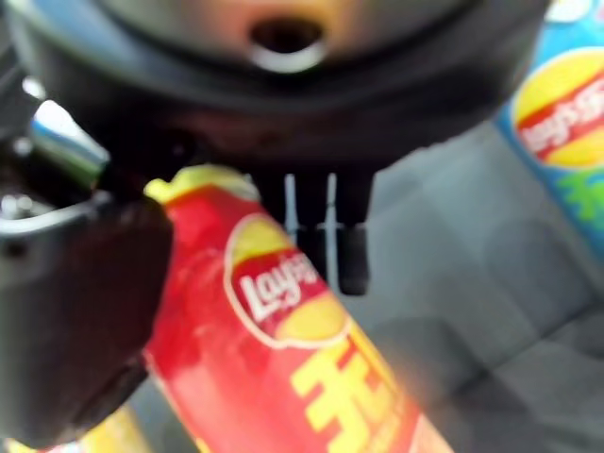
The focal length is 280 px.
Input: Of the two, point (407, 312) and point (72, 285), which is closest to the camera?
Output: point (72, 285)
Input: If I'm looking through this camera, how far away is point (43, 403) in centimetres? Digits only.
Output: 8
Input: How far back from the lens is point (66, 404) in centimetres? Digits only.
Output: 8
Input: Estimate the camera's range to point (94, 370). Report lengths in centimetres. Digits only.
Output: 8
Input: How far from the camera would you say point (559, 340) is in centimetres? Digits only.
Output: 24
Input: How far does point (410, 221) lie from the point of view of this shot in centimetres? Digits only.
Output: 30
Input: Distance, point (407, 312) to point (72, 285) in centimetres? Digits only.
Output: 28
